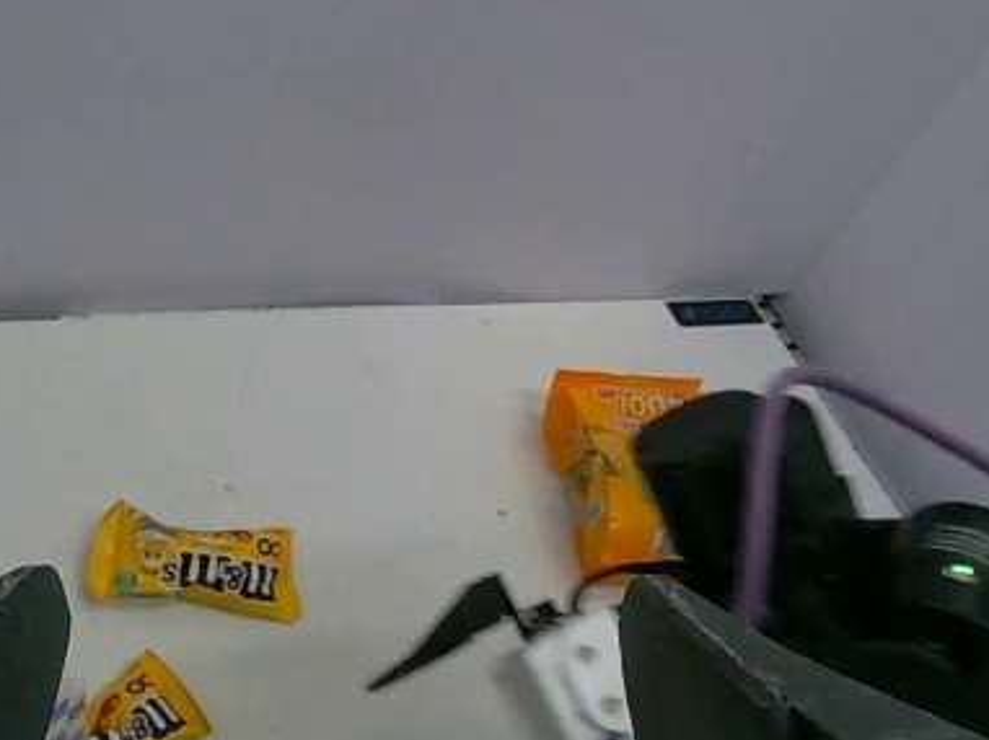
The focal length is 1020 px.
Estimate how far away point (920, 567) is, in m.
0.375
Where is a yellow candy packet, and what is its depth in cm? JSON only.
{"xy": [242, 573], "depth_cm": 65.3}
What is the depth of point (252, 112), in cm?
67.6
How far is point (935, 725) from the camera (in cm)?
8.9
